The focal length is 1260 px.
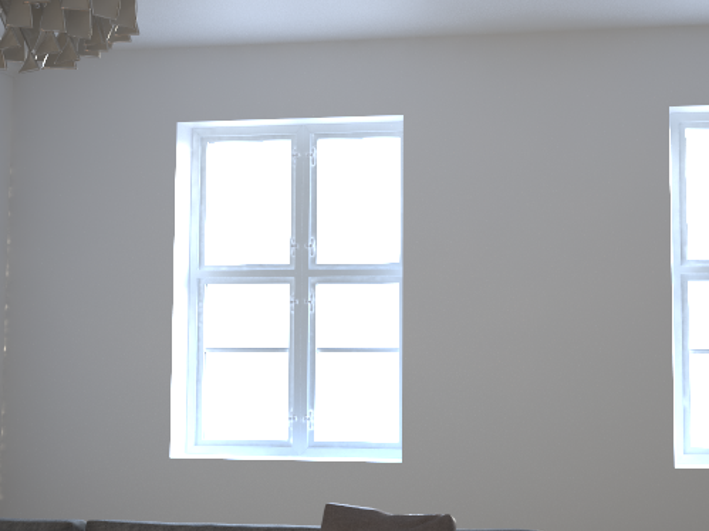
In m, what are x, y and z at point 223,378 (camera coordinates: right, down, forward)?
(-0.68, 0.59, 6.72)

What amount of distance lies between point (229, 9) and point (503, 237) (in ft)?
5.54

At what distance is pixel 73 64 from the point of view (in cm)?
185

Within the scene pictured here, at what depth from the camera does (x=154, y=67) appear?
6637 mm

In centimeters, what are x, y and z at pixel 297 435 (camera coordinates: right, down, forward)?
(-28, 87, 655)

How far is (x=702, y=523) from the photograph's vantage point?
19.0 ft

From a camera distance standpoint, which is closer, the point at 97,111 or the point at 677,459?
the point at 677,459

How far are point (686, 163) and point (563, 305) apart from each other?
3.14 feet

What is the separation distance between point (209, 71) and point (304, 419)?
73.0 inches

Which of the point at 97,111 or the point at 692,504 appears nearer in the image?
the point at 692,504

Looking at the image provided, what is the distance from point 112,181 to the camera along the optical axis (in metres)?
6.67

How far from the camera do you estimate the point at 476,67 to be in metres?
6.17

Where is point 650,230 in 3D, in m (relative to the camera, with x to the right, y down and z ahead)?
(1.41, -0.16, 5.91)

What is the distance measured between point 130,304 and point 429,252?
1.59m

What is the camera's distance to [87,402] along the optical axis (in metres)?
6.65

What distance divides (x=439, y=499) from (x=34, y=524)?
8.03 feet

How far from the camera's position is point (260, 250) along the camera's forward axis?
264 inches

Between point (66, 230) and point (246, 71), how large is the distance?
127 centimetres

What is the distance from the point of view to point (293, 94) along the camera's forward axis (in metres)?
6.43

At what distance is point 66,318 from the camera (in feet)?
22.0

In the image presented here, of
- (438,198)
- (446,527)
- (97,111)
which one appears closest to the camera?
(446,527)

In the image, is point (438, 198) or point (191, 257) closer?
point (438, 198)

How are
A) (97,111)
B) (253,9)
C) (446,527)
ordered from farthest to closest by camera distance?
1. (97,111)
2. (253,9)
3. (446,527)
